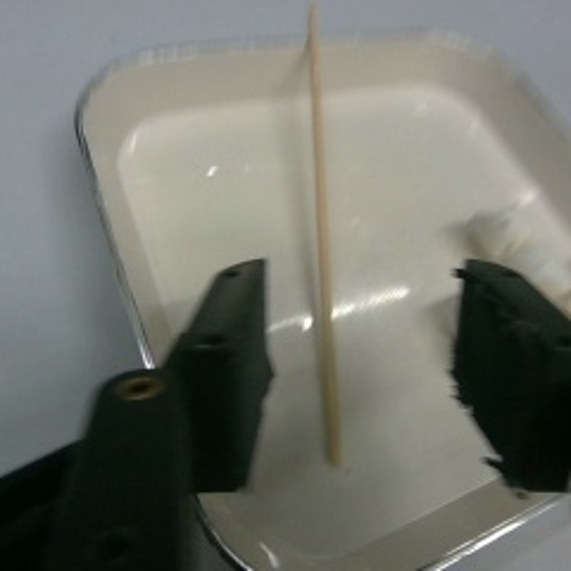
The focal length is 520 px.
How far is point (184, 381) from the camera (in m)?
0.072
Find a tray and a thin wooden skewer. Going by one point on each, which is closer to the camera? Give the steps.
Tray: pixel (448, 143), depth ≈ 18.7 cm
Thin wooden skewer: pixel (329, 372), depth ≈ 13.1 cm
Compare the depths: 13.1 < 18.7
Closer: thin wooden skewer
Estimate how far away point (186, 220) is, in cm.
14.6
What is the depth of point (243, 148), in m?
0.164
